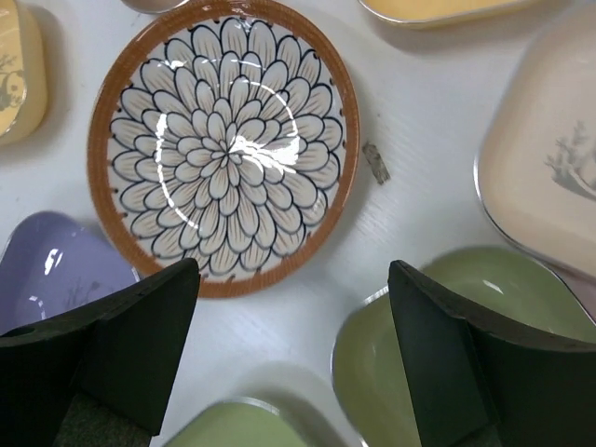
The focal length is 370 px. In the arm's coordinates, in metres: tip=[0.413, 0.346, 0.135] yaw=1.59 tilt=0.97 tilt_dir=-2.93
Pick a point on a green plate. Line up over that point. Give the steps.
Green plate: at (495, 277)
Spot straight below the gripper: (341, 259)
Gap right in the image ≈ 0.097 m
Gap up in the image ≈ -0.009 m
Image right, in the arm's axes = (cos(yaw), sin(yaw)) = (cos(1.59), sin(1.59)) = (-0.019, 1.000)
Image up, in the arm's axes = (-sin(yaw), cos(yaw)) = (-1.000, -0.019)
Move = gap right · image right + gap up · image up = 0.097 · (-0.019, 1.000) + (-0.009) · (-1.000, -0.019) = (0.007, 0.097) m
New position = tip + move = (0.413, 0.346) + (0.007, 0.097) = (0.420, 0.443) m
Distance to move = √(0.007² + 0.097²) = 0.097 m
Already lined up (within 0.02 m)? 0.097 ≥ 0.02, so no
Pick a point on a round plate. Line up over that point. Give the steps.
Round plate: at (224, 144)
Spot straight below the gripper: (341, 259)
Gap right in the image ≈ -0.088 m
Gap up in the image ≈ 0.087 m
Image right, in the arm's axes = (cos(yaw), sin(yaw)) = (cos(1.59), sin(1.59)) = (-0.019, 1.000)
Image up, in the arm's axes = (-sin(yaw), cos(yaw)) = (-1.000, -0.019)
Move = gap right · image right + gap up · image up = -0.088 · (-0.019, 1.000) + 0.087 · (-1.000, -0.019) = (-0.085, -0.090) m
New position = tip + move = (0.413, 0.346) + (-0.085, -0.090) = (0.328, 0.256) m
Distance to move = √((-0.085)² + (-0.090)²) = 0.124 m
Already lined up (within 0.02 m)? 0.124 ≥ 0.02, so no
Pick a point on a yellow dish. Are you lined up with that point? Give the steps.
Yellow dish: at (23, 90)
Spot straight below the gripper: (341, 259)
Gap right in the image ≈ -0.253 m
Gap up in the image ≈ 0.135 m
Image right, in the arm's axes = (cos(yaw), sin(yaw)) = (cos(1.59), sin(1.59)) = (-0.019, 1.000)
Image up, in the arm's axes = (-sin(yaw), cos(yaw)) = (-1.000, -0.019)
Move = gap right · image right + gap up · image up = -0.253 · (-0.019, 1.000) + 0.135 · (-1.000, -0.019) = (-0.130, -0.256) m
New position = tip + move = (0.413, 0.346) + (-0.130, -0.256) = (0.283, 0.090) m
Distance to move = √((-0.130)² + (-0.256)²) = 0.287 m
Lined up (within 0.02 m)? 0.287 ≥ 0.02, so no
